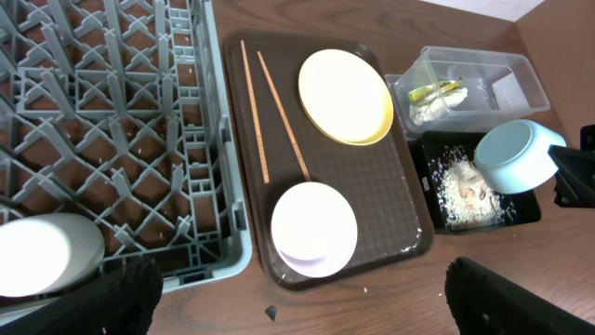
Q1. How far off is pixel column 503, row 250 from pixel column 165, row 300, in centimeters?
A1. roughly 59.4 cm

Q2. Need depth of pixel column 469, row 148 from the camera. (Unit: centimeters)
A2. roughly 62.6 cm

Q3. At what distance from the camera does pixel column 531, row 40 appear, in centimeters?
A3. roughly 89.4 cm

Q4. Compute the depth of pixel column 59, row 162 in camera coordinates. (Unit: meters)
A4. roughly 0.329 m

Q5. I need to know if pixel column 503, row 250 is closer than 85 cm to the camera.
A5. yes

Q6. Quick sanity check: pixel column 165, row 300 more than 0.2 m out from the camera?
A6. yes

